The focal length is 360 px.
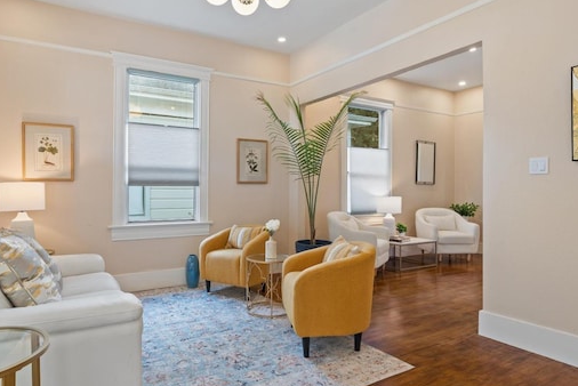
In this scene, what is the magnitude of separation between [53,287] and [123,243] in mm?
2142

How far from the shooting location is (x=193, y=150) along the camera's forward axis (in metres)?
4.53

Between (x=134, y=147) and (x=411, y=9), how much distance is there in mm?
3310

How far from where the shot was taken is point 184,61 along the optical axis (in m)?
4.44

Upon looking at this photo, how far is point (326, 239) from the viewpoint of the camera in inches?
213

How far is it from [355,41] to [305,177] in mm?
1737

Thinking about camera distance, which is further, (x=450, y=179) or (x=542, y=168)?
(x=450, y=179)

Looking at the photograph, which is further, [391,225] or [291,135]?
[391,225]

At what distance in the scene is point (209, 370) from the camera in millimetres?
2373

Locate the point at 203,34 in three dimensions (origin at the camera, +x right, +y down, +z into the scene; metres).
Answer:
(-1.09, -2.02, 4.51)

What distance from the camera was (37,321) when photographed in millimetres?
1636

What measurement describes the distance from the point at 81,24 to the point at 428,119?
5.72m

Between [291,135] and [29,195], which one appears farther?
[291,135]

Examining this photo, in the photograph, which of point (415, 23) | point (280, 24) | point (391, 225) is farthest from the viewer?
point (391, 225)

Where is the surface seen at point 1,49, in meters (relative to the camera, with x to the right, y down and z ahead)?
(-2.88, -1.44, 3.39)

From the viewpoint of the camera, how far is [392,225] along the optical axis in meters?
5.81

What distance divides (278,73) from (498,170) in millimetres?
3267

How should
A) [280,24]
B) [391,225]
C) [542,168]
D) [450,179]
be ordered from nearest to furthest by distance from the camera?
[542,168]
[280,24]
[391,225]
[450,179]

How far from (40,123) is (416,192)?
578 centimetres

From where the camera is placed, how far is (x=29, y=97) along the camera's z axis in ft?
11.6

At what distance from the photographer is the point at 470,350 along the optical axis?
2.82m

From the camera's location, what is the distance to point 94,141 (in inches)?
153

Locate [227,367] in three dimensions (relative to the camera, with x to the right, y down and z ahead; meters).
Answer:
(-0.42, 1.17, 2.42)
